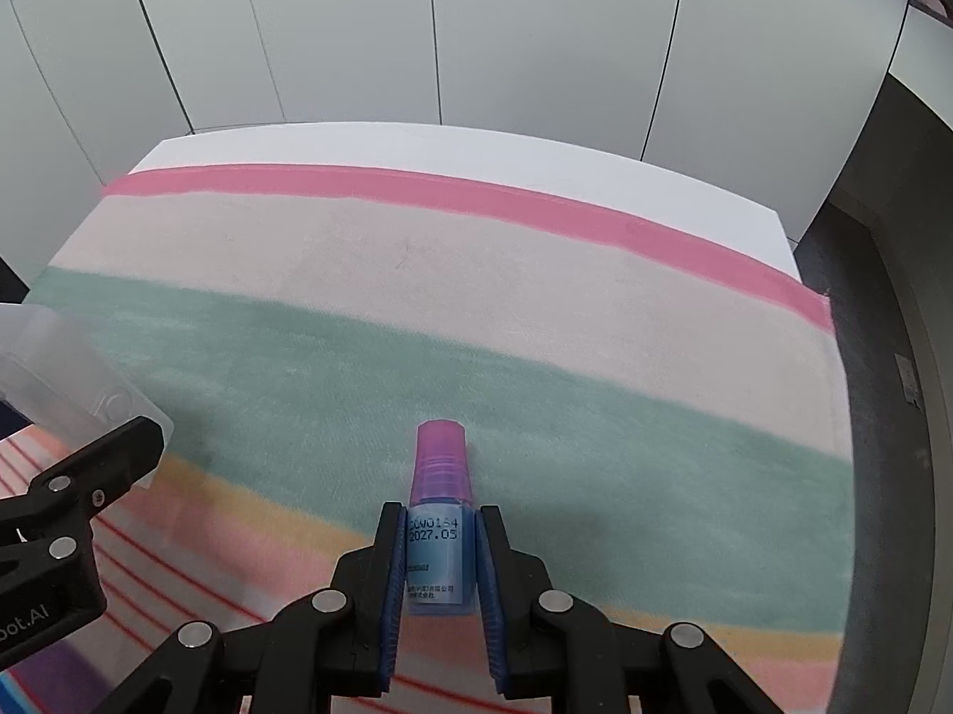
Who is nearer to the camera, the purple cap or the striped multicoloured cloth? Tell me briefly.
Going with the purple cap.

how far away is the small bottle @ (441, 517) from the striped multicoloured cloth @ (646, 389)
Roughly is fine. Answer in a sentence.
They're about 11 cm apart.

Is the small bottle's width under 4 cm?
Yes.

